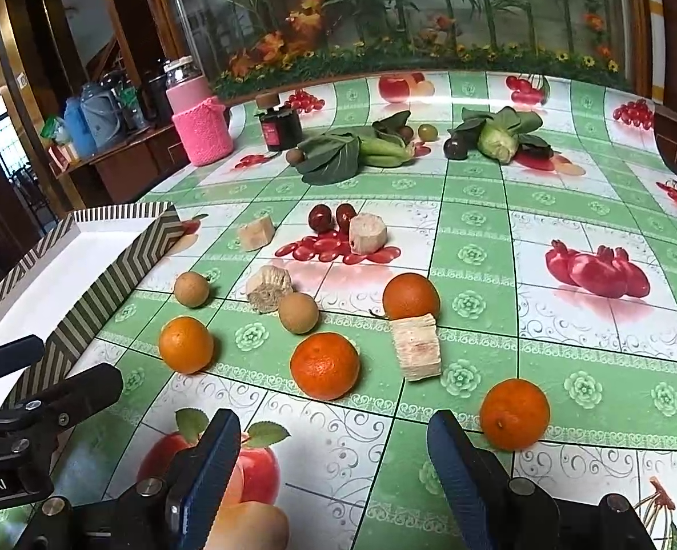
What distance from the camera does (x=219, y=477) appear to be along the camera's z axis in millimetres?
80

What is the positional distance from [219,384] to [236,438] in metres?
0.09

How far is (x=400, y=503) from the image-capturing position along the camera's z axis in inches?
4.65

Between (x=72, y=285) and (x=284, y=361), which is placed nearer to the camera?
(x=284, y=361)

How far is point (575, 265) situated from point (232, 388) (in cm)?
23.9

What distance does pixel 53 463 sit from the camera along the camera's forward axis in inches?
5.86

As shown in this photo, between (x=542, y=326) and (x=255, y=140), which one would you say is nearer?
(x=542, y=326)

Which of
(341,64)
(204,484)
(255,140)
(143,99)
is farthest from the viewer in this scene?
(143,99)

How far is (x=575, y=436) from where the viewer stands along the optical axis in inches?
4.84

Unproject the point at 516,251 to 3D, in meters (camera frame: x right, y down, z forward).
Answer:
(0.126, -0.020, 0.229)

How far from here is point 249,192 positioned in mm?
384

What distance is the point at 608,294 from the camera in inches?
7.21

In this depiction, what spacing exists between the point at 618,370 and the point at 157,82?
64.90 inches

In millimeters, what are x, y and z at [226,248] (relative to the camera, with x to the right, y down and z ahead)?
(-97, -25, 297)

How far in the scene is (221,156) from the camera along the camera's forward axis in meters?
0.53

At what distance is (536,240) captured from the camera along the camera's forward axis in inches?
9.30

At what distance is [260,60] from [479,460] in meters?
1.47

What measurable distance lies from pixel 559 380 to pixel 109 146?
1.80 m

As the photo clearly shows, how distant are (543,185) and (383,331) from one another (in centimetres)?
24.3

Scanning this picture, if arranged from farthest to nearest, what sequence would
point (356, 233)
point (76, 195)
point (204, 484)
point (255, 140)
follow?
point (76, 195)
point (255, 140)
point (356, 233)
point (204, 484)

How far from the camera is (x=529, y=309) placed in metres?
0.19

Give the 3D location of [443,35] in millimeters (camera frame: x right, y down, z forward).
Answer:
(370, -872, 1006)
